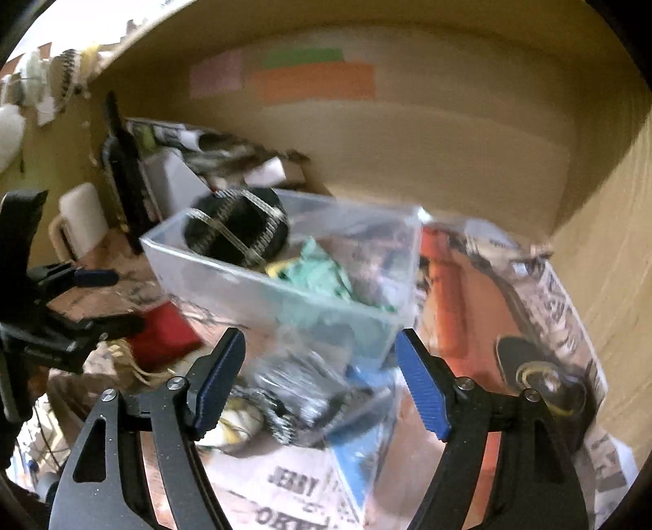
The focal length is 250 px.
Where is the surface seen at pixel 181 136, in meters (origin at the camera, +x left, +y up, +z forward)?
(0.211, 0.204, 0.302)

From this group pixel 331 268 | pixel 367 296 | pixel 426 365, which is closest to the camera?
pixel 426 365

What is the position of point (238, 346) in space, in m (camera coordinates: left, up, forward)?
(0.035, -0.033, 0.102)

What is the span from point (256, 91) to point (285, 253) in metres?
0.314

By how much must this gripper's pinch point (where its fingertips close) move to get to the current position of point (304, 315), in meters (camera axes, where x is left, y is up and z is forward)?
(0.012, 0.004, 0.049)

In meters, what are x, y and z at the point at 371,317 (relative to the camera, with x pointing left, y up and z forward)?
(-0.031, -0.029, 0.151)

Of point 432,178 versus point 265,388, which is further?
point 432,178

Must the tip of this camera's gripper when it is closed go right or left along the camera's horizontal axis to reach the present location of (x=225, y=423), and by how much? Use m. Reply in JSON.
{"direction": "left", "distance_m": 0.059}

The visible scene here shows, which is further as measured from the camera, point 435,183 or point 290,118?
point 290,118

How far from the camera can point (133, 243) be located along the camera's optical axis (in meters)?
0.339

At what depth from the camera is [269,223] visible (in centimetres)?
23.9

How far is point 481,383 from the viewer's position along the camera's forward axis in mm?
168

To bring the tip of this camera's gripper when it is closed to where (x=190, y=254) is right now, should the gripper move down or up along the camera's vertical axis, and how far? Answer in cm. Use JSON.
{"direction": "up", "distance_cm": 4.9}

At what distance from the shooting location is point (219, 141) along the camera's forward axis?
1.196 ft

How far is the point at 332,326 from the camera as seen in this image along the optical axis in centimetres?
17.3

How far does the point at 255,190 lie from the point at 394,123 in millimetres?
223

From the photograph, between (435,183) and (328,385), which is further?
(435,183)

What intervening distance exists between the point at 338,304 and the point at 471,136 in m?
0.306

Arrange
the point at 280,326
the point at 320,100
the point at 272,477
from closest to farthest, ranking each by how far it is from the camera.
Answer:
the point at 272,477
the point at 280,326
the point at 320,100

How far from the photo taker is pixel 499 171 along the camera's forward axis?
27.2 cm

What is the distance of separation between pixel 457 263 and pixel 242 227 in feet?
0.926

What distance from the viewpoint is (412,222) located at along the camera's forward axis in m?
0.261

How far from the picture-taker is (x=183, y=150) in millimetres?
324

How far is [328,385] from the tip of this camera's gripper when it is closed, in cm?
4.1

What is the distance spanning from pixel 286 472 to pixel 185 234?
8.60 inches

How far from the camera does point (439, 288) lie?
0.271 m

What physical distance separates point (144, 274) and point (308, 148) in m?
0.321
